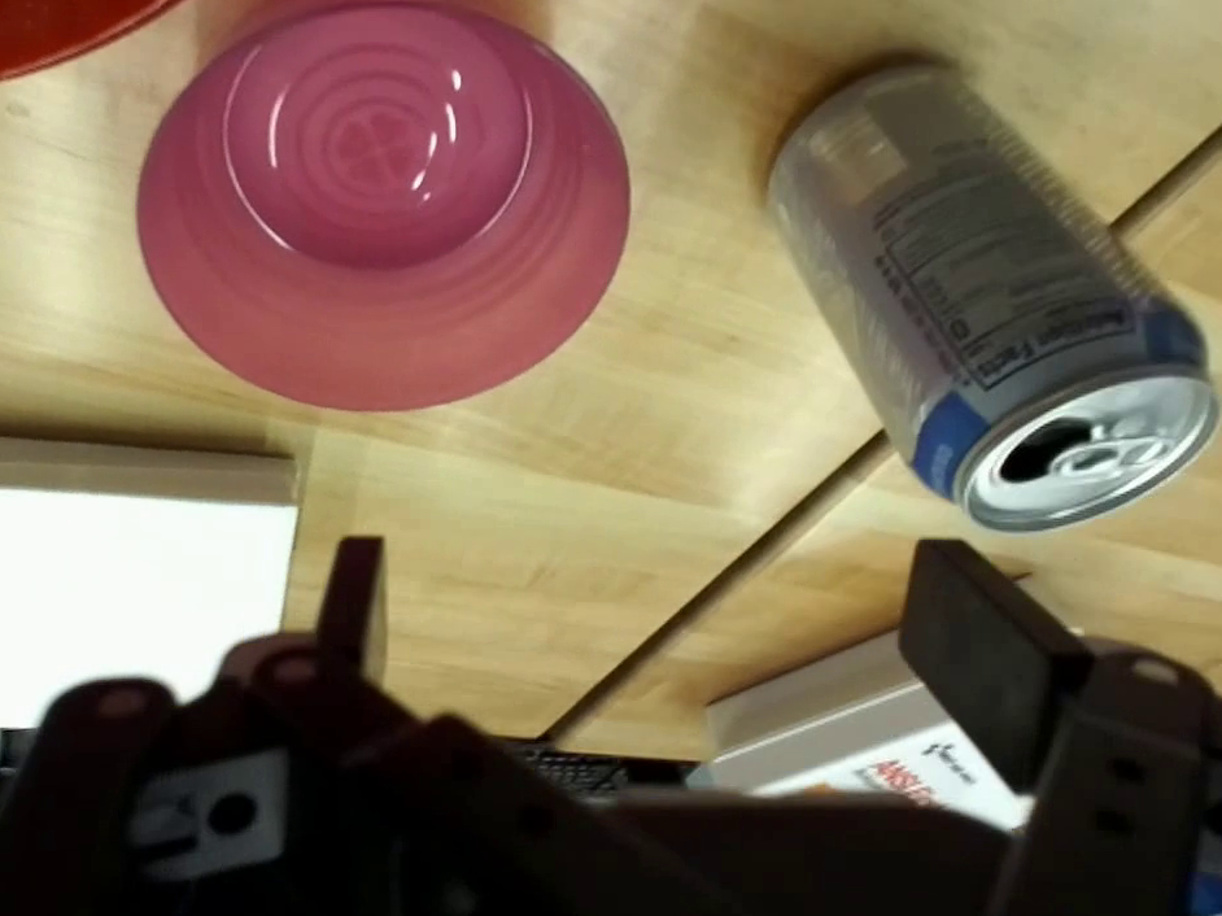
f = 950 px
What distance separates the translucent pink bowl from the camera (centimeters)? A rough figure will do.
29 centimetres
What distance separates the opened silver-and-blue can from the camera (centimeters)? A rough figure will do.
21 centimetres
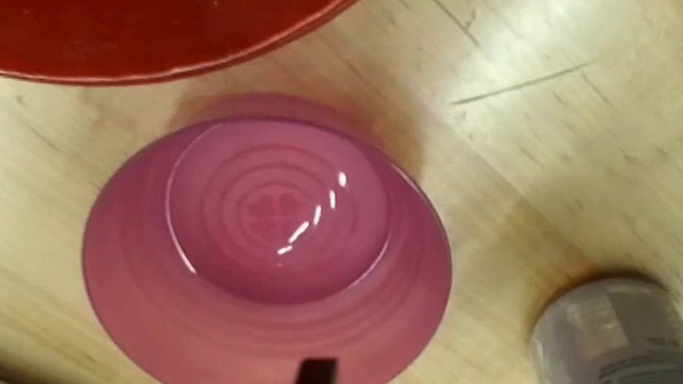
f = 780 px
What distance separates the pink translucent bowl from the camera (centimeters)? A rough figure will do.
30 centimetres
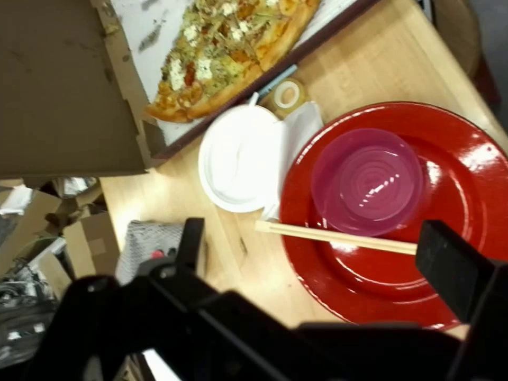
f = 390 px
What distance separates the grey cloth from the camera (centimeters)? A rough figure will do.
62 centimetres
